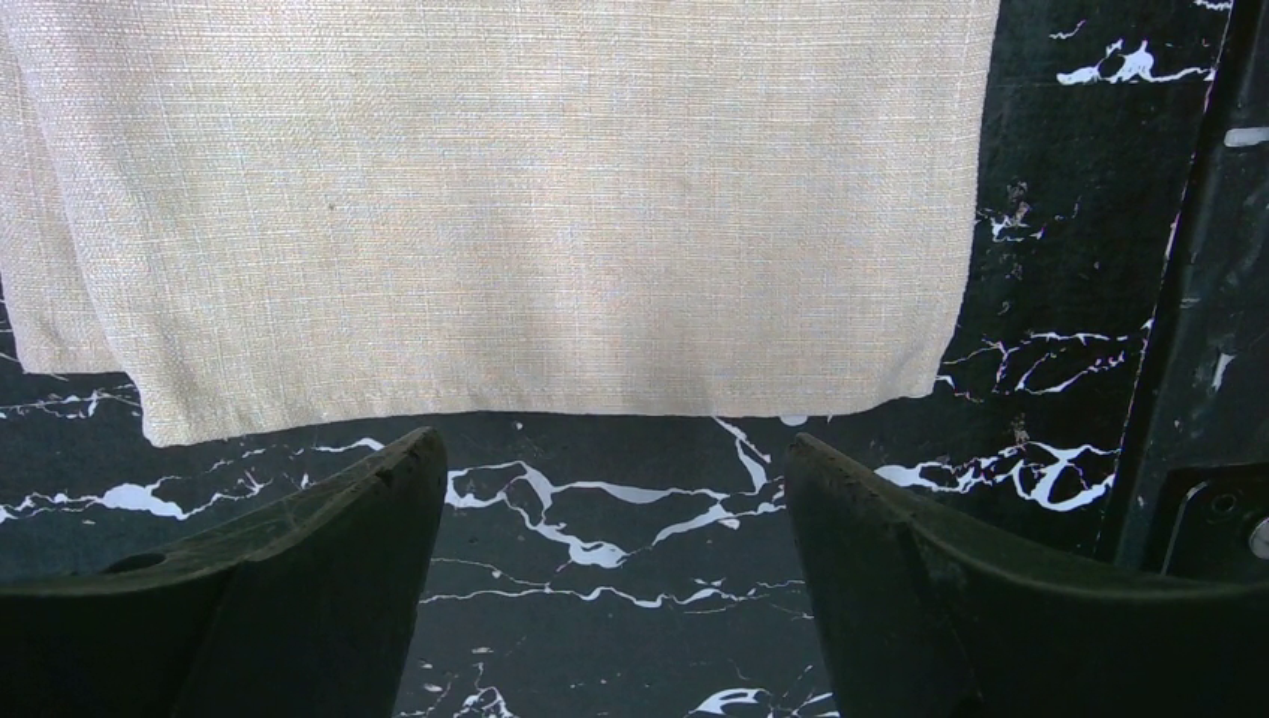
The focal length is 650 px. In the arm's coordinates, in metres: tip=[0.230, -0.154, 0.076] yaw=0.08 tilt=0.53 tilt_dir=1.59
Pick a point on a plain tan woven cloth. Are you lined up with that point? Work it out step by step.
Plain tan woven cloth: pixel (425, 205)
Where the gripper would land: (609, 360)
Offset right in the image ~ -0.052 m
Offset up in the image ~ 0.047 m
Image right, in the arm's axes = (cos(yaw), sin(yaw)) = (cos(0.08), sin(0.08)) = (0.997, 0.080)
Image up, in the arm's axes = (-sin(yaw), cos(yaw)) = (-0.080, 0.997)
Move = offset right * image right + offset up * image up = -0.052 * (0.997, 0.080) + 0.047 * (-0.080, 0.997) = (-0.056, 0.043) m
Target = tip + move = (0.230, -0.154) + (-0.056, 0.043) = (0.174, -0.111) m
Distance to move = sqrt((-0.056)**2 + 0.043**2) = 0.071 m
Lined up (within 0.02 m)? 0.071 >= 0.02, so no
